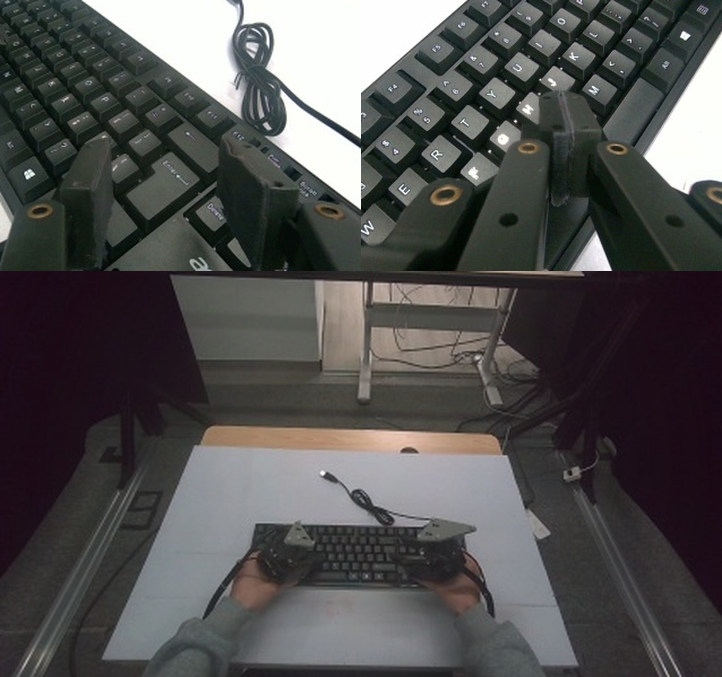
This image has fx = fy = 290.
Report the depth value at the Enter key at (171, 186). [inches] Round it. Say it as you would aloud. six inches
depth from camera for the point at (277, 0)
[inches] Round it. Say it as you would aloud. twelve inches
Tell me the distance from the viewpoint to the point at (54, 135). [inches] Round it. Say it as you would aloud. six inches
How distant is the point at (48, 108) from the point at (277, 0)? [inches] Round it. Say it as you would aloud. ten inches
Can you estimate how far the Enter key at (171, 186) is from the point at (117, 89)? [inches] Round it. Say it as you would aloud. three inches
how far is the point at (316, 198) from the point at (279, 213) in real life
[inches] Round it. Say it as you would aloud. three inches
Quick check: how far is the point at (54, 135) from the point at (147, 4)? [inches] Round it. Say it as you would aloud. seven inches
